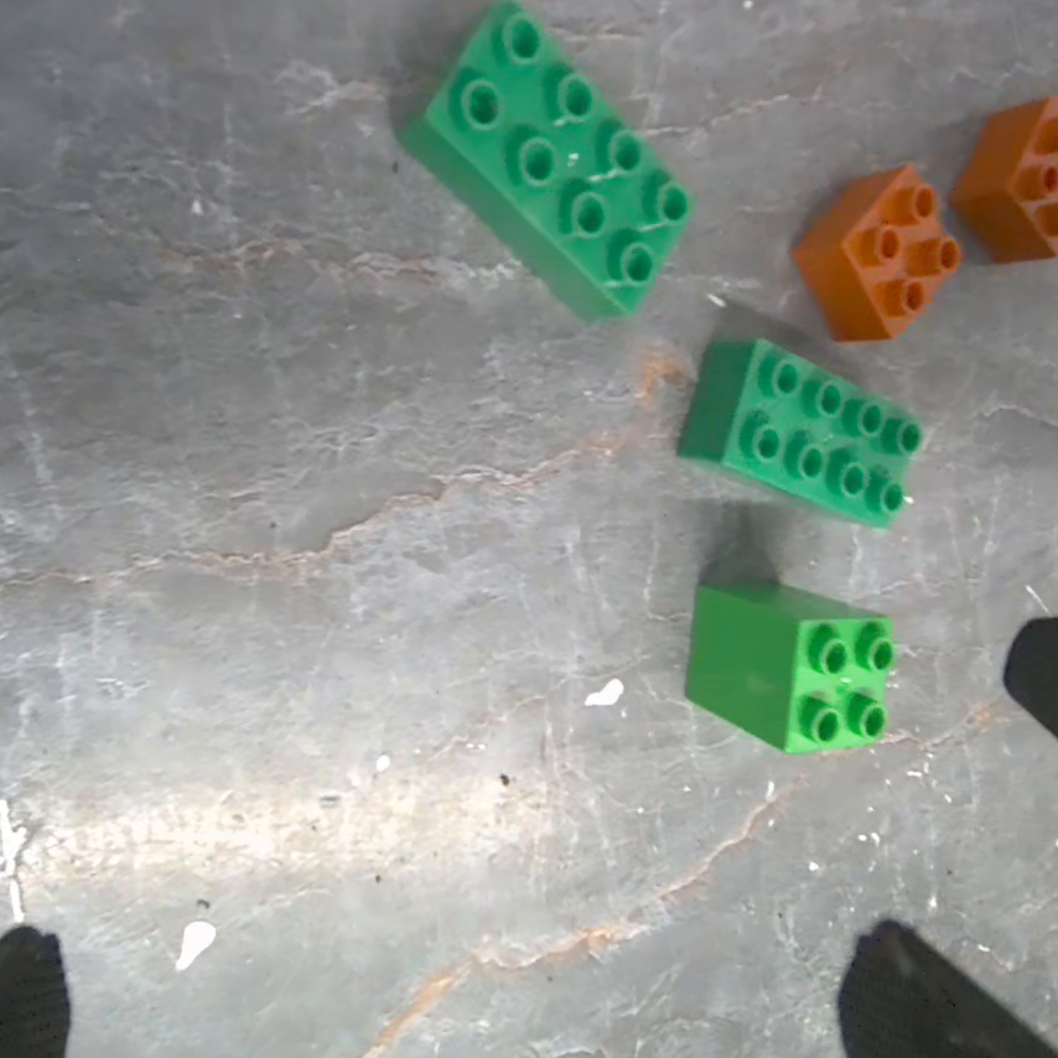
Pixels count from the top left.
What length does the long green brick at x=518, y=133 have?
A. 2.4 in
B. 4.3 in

A.

